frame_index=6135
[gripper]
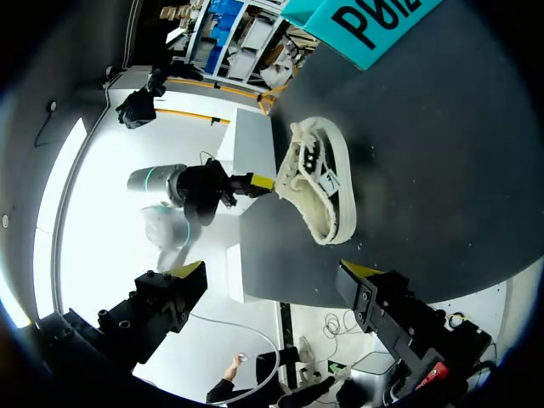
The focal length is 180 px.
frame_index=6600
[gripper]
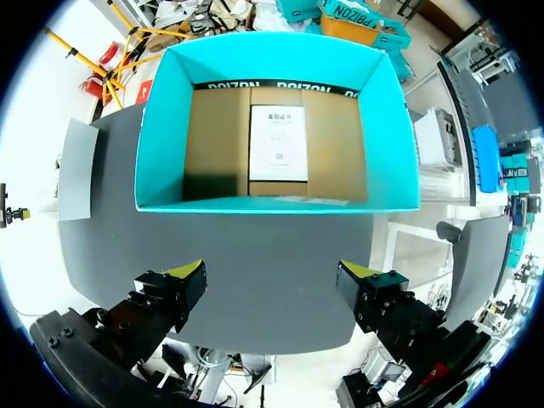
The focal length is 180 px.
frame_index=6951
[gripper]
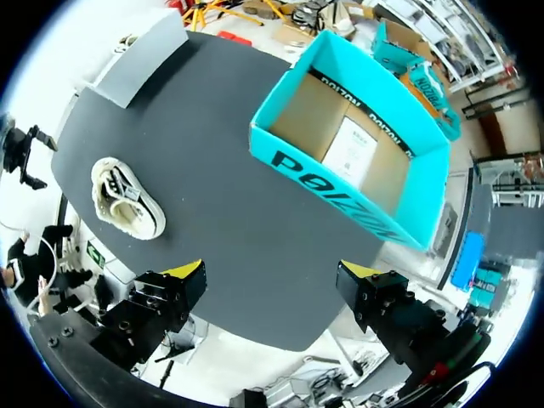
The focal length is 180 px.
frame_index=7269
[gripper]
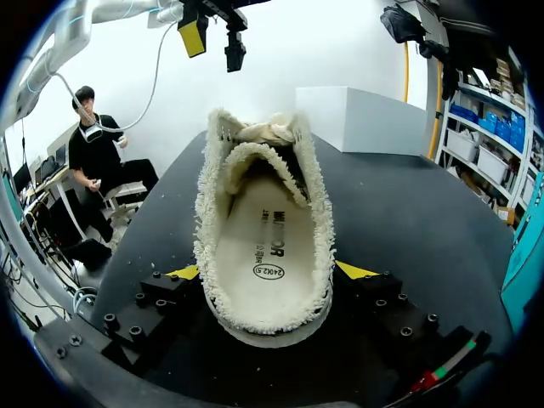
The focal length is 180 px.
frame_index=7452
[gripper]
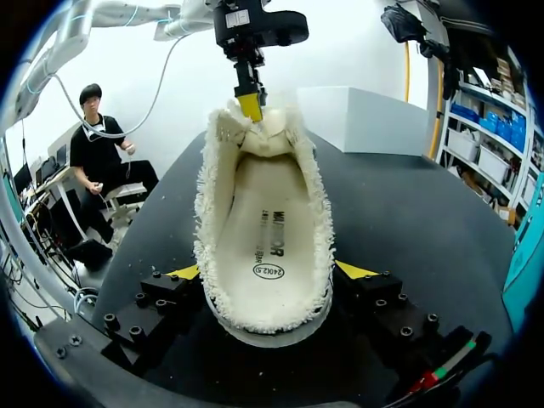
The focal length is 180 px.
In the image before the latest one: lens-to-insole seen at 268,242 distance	4.3 in
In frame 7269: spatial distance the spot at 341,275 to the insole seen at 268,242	1.9 in
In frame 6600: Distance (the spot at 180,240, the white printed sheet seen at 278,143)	11.5 in
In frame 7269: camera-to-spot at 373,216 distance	7.0 in
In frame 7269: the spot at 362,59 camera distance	42.5 in
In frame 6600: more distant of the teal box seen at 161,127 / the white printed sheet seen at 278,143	the white printed sheet
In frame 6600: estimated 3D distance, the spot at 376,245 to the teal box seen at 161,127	22.7 in
